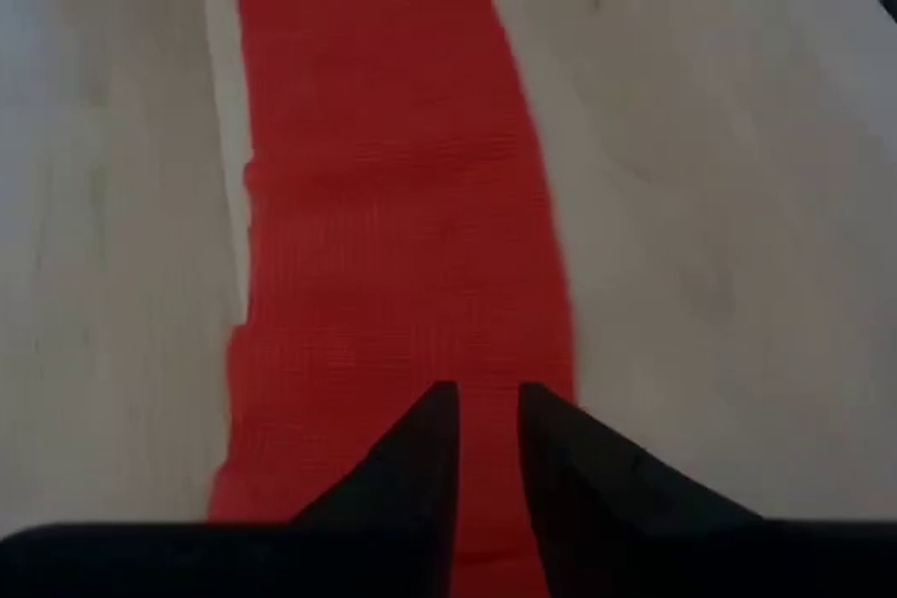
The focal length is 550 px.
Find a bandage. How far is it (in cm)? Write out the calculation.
Pixel: (395, 254)
Opposite edges: (251, 292), (569, 310)
Size in the image = √((569 − 251)² + (310 − 292)²) = 319 px
Real size ≈ 9.4 cm
Distance from the camera = focal length × real size / size in the image = 550 × 9.4 / 319 = 16.2 cm
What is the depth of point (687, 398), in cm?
14.9
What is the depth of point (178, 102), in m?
0.204
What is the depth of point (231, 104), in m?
0.201
